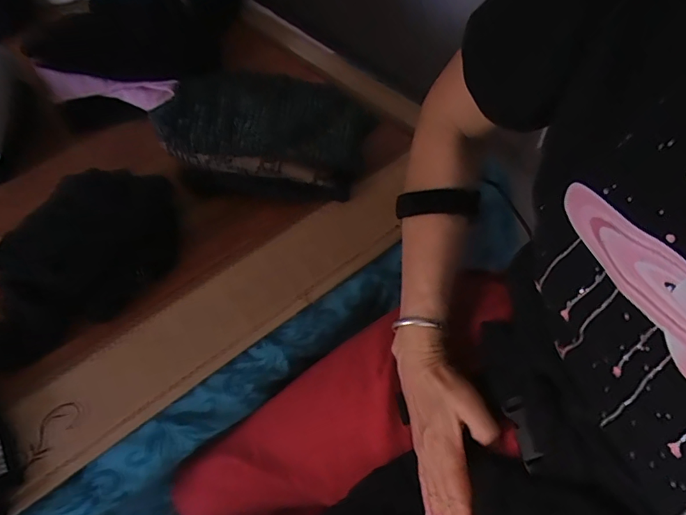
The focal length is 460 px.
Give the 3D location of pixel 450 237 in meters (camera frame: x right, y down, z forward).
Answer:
(0.095, -0.018, 0.409)

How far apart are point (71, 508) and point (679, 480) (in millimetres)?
520

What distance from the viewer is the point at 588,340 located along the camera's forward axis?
0.861 ft

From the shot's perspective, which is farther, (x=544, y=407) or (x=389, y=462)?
(x=389, y=462)

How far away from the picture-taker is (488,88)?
1.034ft

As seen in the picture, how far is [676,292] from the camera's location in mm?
208

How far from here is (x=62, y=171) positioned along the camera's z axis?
0.815 m

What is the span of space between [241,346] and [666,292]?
436 mm

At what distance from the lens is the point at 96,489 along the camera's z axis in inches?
18.72

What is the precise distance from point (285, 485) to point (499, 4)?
482 millimetres

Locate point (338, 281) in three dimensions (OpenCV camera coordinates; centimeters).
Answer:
(-0.6, 3.1, 59.3)

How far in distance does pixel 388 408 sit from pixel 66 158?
72.5cm

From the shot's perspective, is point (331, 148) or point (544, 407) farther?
point (331, 148)

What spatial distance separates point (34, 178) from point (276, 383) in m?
0.574

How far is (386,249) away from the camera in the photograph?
616mm

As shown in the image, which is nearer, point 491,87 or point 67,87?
point 491,87

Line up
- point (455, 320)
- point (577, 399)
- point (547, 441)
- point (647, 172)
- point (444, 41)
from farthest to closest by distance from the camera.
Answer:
point (444, 41)
point (455, 320)
point (547, 441)
point (577, 399)
point (647, 172)

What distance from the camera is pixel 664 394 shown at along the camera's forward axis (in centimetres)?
22.2

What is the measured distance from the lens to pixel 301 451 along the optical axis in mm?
492

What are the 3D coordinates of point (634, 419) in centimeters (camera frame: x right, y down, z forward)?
(15.4, 8.6, 24.5)

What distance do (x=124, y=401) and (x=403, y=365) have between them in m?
0.315

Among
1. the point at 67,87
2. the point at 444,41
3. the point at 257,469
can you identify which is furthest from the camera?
the point at 444,41

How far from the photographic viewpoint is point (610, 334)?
0.243 m
